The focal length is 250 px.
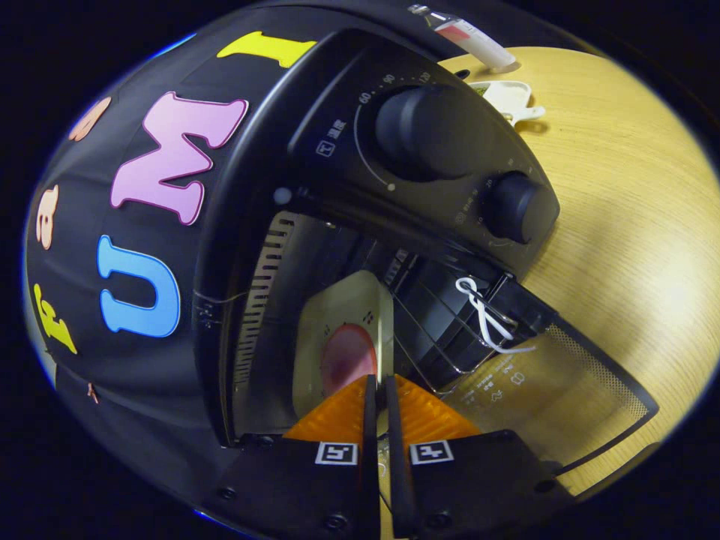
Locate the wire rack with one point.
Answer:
[447, 330]

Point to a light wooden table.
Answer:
(626,224)

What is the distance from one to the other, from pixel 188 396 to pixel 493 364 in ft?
2.53

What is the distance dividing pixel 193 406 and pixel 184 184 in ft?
2.23

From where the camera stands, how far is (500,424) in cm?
14.6

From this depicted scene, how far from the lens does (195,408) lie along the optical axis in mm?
475

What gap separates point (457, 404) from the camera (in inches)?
7.53

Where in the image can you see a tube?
(469,34)

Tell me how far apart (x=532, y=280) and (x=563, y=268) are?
0.03 meters

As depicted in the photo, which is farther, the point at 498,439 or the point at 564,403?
the point at 564,403

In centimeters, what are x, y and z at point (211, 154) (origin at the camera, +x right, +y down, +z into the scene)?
(-34.8, -30.5, 42.9)

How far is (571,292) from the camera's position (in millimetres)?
132

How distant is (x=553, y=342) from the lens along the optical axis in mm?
134

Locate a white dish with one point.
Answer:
(511, 97)

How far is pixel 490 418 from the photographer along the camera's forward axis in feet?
0.51

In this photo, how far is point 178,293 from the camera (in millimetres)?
523

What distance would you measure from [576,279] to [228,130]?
2.186 feet

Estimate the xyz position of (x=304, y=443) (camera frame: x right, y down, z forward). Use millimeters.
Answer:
(-20, 67, 62)

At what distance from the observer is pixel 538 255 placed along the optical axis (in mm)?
162

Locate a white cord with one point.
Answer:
(487, 319)

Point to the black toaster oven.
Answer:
[311, 97]
